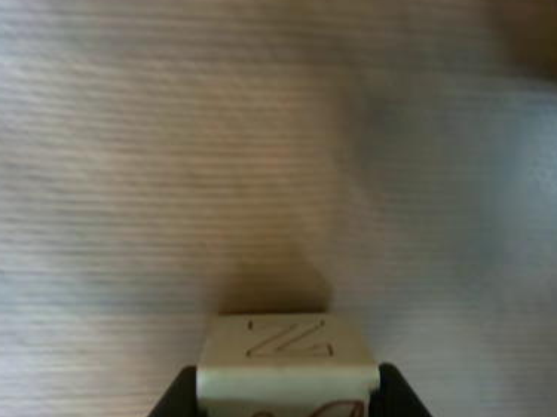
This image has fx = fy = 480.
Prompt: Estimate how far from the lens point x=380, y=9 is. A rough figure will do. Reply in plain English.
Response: Depth: 0.09 m.

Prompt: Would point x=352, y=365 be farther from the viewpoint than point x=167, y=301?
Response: No.

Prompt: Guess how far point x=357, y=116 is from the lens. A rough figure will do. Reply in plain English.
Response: It's 0.09 m away.

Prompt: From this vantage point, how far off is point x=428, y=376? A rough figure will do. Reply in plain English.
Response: Around 0.12 m.

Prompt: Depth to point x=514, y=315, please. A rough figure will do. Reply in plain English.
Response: Approximately 0.12 m.

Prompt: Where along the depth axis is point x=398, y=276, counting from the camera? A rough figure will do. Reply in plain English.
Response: Its depth is about 0.11 m.

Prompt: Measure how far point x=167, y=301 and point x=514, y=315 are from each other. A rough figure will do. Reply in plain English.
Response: Around 0.09 m, point to point.

